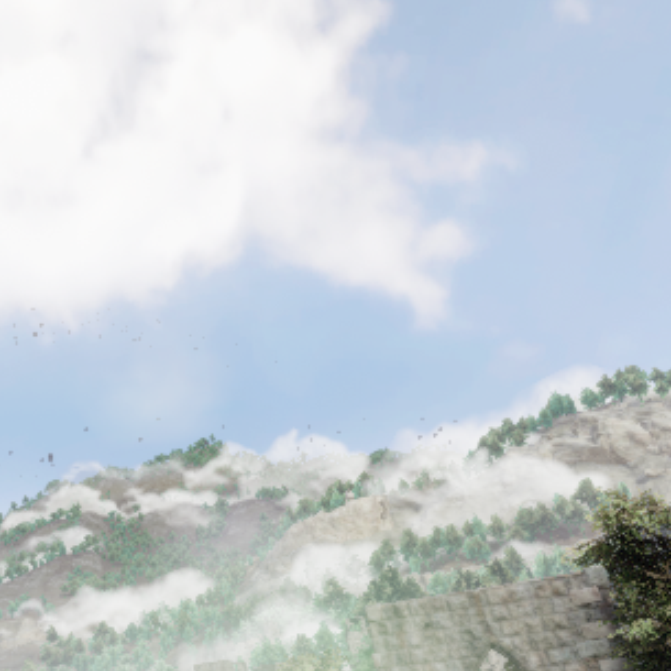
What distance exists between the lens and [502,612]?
18520 mm

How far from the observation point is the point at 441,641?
1847 cm

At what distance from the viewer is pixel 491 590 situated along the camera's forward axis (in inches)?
740

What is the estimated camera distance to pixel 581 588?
60.6 feet

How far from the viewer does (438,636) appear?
60.8 ft

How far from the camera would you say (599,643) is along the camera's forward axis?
17792mm

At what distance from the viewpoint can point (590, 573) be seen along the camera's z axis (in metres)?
18.6

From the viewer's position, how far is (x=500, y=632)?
18.3 metres

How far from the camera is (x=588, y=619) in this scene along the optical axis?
18123mm
